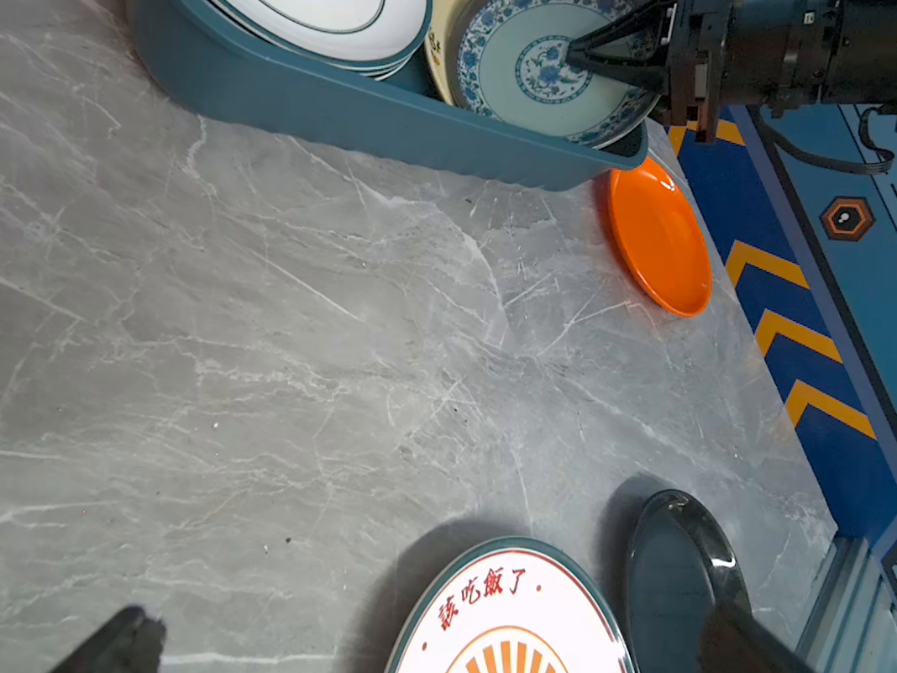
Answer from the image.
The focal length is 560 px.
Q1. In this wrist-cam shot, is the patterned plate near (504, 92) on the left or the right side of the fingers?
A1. Pretty sure it's right.

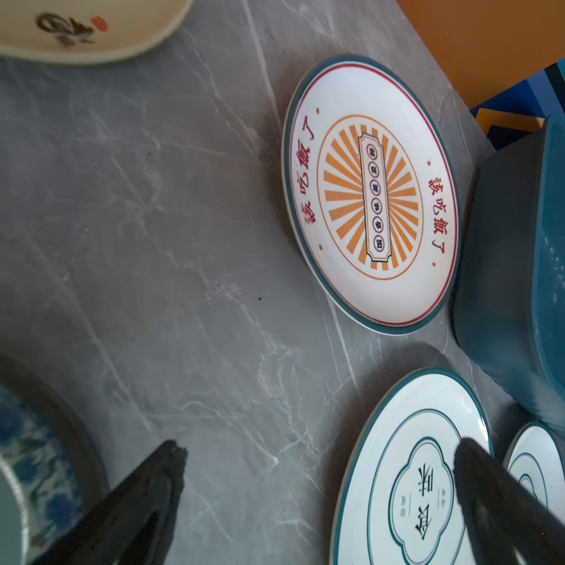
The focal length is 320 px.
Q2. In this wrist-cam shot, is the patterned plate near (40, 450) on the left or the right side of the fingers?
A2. Pretty sure it's left.

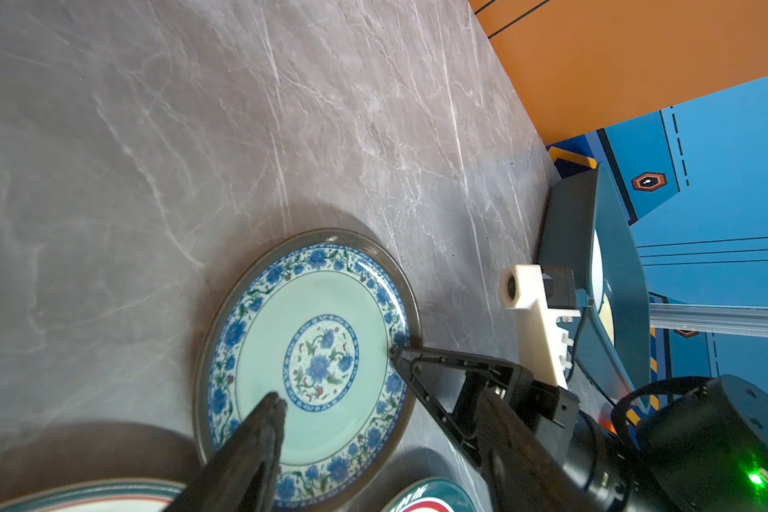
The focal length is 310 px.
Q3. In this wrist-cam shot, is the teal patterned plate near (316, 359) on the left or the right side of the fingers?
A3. Pretty sure it's left.

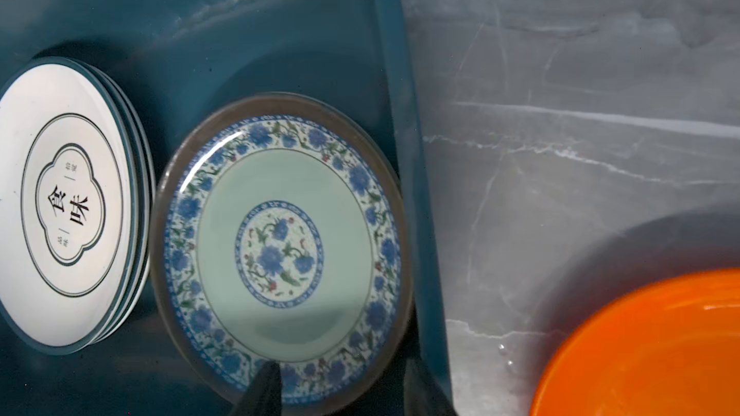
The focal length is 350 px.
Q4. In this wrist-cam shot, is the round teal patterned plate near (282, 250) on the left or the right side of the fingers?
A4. Pretty sure it's left.

